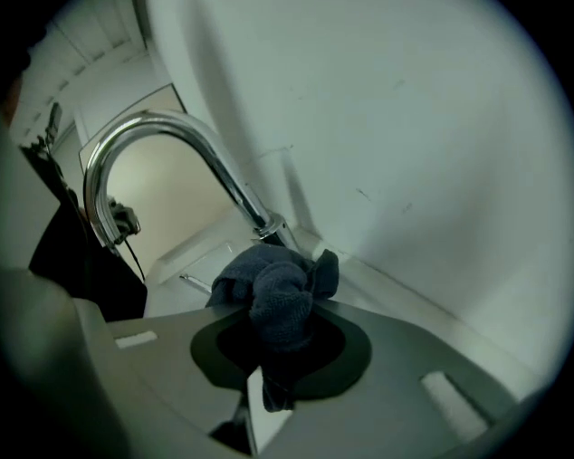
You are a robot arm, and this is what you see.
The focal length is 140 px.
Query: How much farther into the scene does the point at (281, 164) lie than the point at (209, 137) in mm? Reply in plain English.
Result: The point at (281, 164) is farther from the camera than the point at (209, 137) by 92 millimetres.
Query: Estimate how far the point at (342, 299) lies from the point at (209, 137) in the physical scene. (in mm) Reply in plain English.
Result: The Euclidean distance from the point at (209, 137) to the point at (342, 299) measures 213 millimetres.
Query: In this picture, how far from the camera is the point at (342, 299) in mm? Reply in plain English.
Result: The camera sees the point at (342, 299) at a depth of 148 millimetres.
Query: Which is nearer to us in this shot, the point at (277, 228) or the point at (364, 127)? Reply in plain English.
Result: For the point at (277, 228) versus the point at (364, 127), closer to the camera is the point at (364, 127).
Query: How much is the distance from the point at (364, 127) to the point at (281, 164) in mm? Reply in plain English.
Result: The Euclidean distance from the point at (364, 127) to the point at (281, 164) measures 130 millimetres.
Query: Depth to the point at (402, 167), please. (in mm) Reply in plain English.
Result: The distance between the lens and the point at (402, 167) is 64 millimetres.
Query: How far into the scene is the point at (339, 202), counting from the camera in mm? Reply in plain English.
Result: The point at (339, 202) appears at a camera distance of 130 millimetres.
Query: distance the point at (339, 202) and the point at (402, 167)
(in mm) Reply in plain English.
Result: The real-world distance between the point at (339, 202) and the point at (402, 167) is approximately 70 millimetres.
